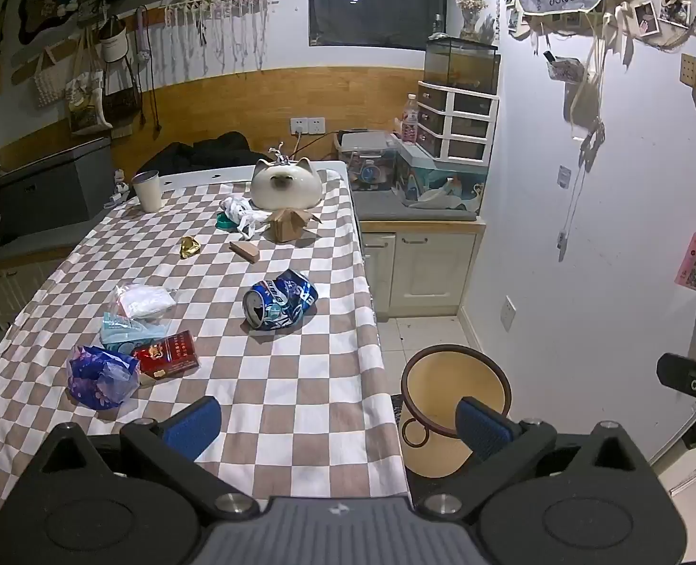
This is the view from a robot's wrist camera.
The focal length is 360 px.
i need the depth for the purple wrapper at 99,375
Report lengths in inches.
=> 13.8
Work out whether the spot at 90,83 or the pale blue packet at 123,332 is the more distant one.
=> spot at 90,83
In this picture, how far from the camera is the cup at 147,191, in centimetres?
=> 83.7
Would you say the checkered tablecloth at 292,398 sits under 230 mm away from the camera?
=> No.
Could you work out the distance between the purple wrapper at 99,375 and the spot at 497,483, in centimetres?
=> 45.2
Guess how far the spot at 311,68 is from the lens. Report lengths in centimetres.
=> 150.1
